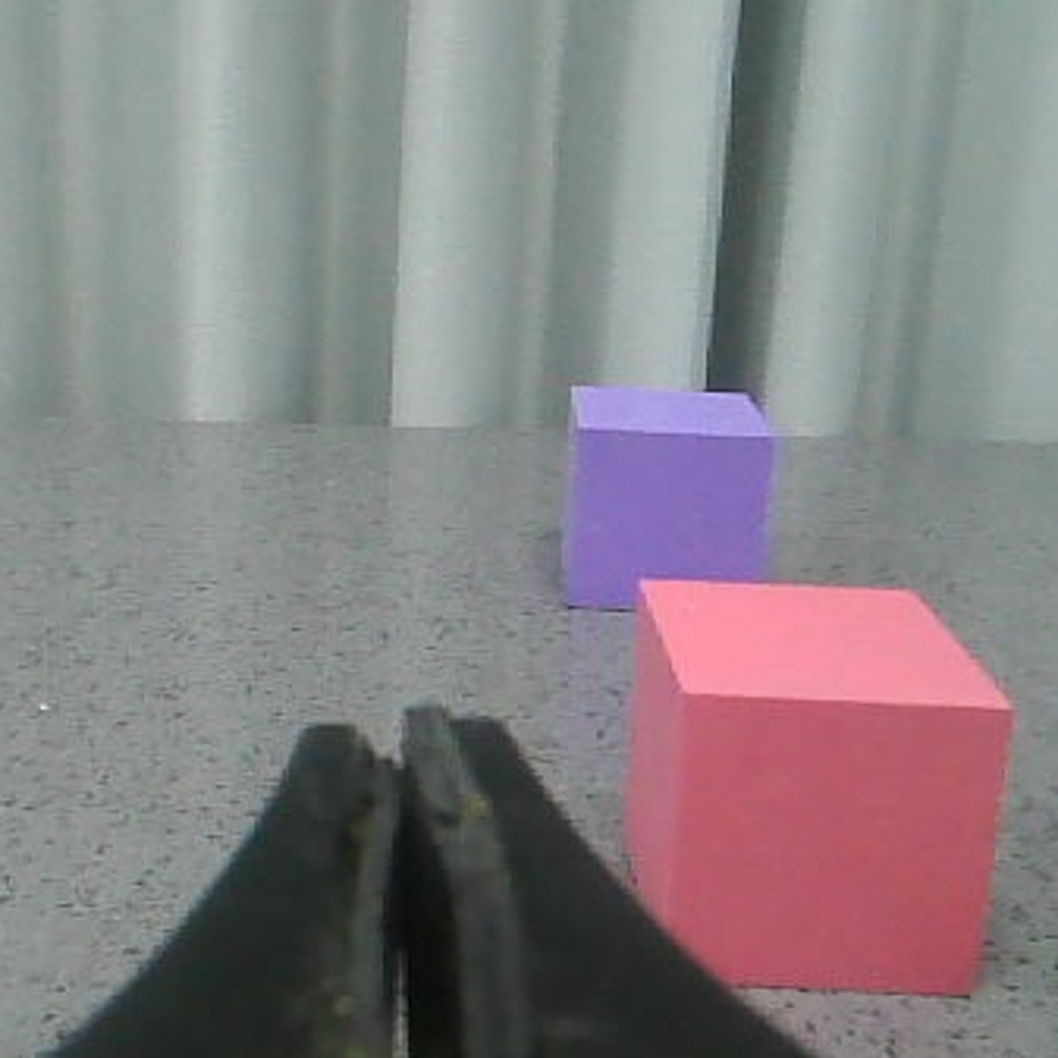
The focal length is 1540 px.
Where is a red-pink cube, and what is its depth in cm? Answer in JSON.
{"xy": [820, 739], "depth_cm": 28.3}
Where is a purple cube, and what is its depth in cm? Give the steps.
Position in the image: (667, 494)
Opposite edges: (571, 495), (768, 505)
Size in pixels = √((768 - 571)² + (505 - 495)²) = 197 px
True size ≈ 6.1 cm
Depth = focal length · true size / size in pixels = 1540 · 6.1 / 197 = 47.7 cm
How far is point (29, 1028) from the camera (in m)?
0.279
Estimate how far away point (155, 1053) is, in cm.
6.8
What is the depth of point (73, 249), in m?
0.718
